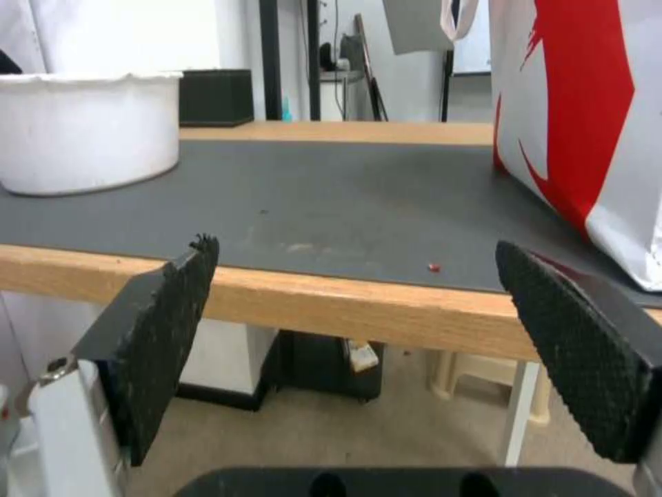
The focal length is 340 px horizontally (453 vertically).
[request] If I'm looking through this camera, how far away is the point at (87,122)?
(1) 36 centimetres
(2) 90 centimetres
(3) 57 centimetres
(4) 141 centimetres
[reply] 1
[request] What's the depth of the point at (223,33) in this frame?
(1) 187 centimetres
(2) 92 centimetres
[reply] 2
[request] Range to the point at (632,449)?
(1) 14 centimetres
(2) 7 centimetres
(3) 4 centimetres
(4) 2 centimetres
[reply] 2
[request] How far back from the lens is the point at (577,376)?
(1) 9 centimetres
(2) 15 centimetres
(3) 25 centimetres
(4) 42 centimetres
[reply] 1
[request] So how far is the point at (87,122) from the point at (223,33)?
(1) 106 centimetres
(2) 175 centimetres
(3) 40 centimetres
(4) 65 centimetres
[reply] 4
